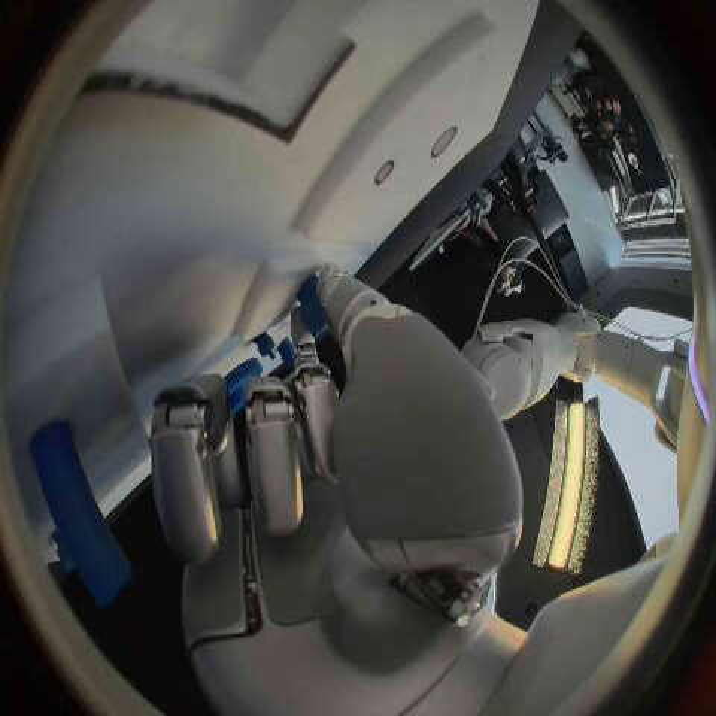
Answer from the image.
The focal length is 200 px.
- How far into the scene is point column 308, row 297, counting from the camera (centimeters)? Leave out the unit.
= 12.7
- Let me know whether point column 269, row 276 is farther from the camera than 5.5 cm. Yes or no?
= Yes.
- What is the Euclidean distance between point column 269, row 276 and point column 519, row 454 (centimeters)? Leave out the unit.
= 223.6
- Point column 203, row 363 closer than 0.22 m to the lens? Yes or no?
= Yes.
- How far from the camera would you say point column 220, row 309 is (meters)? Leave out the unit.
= 0.084
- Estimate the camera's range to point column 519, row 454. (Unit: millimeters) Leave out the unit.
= 1427
